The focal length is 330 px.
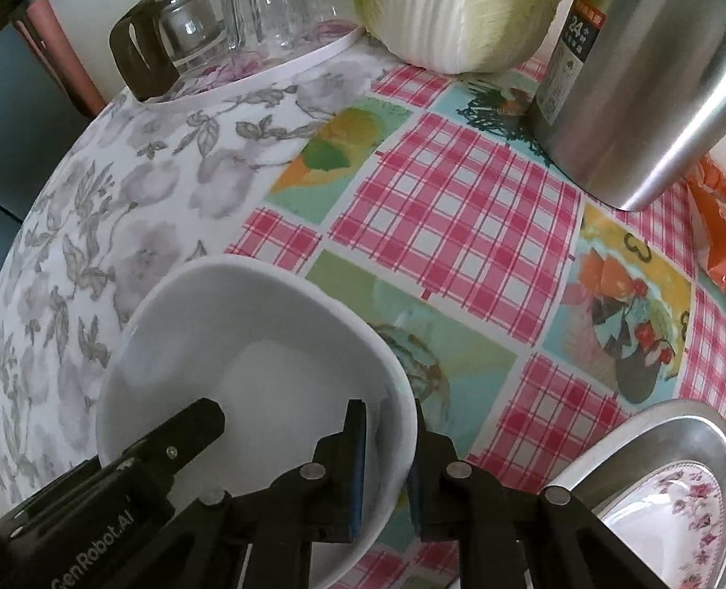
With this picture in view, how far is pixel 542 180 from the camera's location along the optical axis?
179mm

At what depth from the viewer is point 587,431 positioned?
5.04 inches

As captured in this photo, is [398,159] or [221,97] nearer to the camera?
[398,159]

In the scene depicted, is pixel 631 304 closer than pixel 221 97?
Yes

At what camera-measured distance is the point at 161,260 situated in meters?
0.173

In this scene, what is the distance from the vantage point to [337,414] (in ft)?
0.441

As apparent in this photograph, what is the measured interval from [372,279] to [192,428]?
0.355 ft

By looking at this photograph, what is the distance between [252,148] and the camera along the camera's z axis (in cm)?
19.7

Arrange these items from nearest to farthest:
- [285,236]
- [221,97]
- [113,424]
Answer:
[113,424] < [285,236] < [221,97]

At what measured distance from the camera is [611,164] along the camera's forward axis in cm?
14.9

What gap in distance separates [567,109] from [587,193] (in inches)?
2.40

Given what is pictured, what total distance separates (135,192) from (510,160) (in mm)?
270

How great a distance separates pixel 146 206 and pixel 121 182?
56mm

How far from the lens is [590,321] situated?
146mm

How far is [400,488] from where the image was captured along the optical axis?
0.086 metres

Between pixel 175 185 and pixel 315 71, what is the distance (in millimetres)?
145

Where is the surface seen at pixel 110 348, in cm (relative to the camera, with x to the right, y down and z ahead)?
(-16.2, 2.9, 15.8)

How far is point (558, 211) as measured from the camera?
17.0 centimetres

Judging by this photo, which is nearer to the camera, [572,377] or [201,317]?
[201,317]

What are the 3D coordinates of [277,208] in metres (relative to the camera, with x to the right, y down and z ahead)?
(-0.049, -0.050, 0.177)

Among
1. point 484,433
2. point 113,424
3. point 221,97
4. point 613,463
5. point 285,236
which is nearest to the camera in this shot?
point 613,463

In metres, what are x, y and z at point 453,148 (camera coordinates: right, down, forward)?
(0.056, -0.095, 0.187)

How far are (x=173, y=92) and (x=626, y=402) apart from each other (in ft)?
1.434
